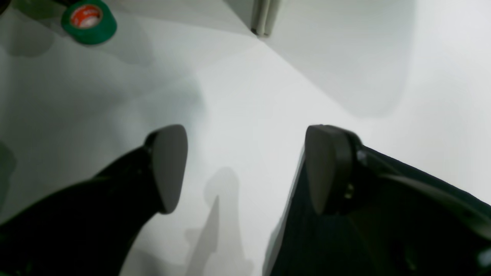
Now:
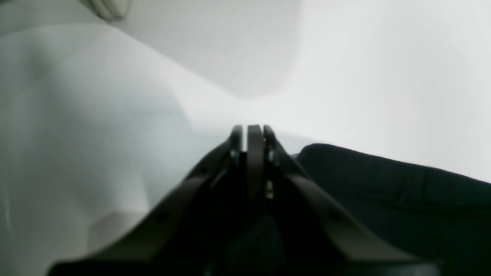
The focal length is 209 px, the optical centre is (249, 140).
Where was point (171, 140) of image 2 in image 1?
[298, 140]
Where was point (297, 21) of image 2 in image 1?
[413, 66]
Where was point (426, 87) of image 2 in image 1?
out of view
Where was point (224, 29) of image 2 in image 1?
[350, 61]
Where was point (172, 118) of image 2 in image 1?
[300, 123]
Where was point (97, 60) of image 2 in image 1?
[246, 64]
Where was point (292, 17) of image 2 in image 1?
[408, 62]
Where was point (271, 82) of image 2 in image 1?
[386, 112]
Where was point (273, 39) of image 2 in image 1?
[391, 77]
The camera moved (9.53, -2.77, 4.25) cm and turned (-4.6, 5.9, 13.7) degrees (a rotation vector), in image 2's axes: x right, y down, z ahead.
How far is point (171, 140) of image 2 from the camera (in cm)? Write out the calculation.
In image 1: (298, 140)
Lens distortion: small
Corrected for the turn = (298, 140) rotated by (4.6, -5.9, -13.7) degrees = (273, 115)
Disparity in x = 273 - 171 = 102 px
Pixels from centre = 273 - 249 = 24 px
Depth = (focal length × move right - pixels from centre × move ahead) / disparity = (209 × 9.53 - 24 × 4.25) / 102 = (1991.77 - 102) / 102 = 1889.77 / 102 = 18.5 cm
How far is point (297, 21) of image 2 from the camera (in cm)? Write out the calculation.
In image 1: (413, 66)
Lens distortion: small
Corrected for the turn = (413, 66) rotated by (4.6, -5.9, -13.7) degrees = (363, 19)
Disparity in x = 363 - 297 = 66 px
Pixels from centre = 363 - 249 = 114 px
Depth = (focal length × move right - pixels from centre × move ahead) / disparity = (209 × 9.53 - 114 × 4.25) / 66 = (1991.77 - 484.5) / 66 = 1507.27 / 66 = 22.8 cm
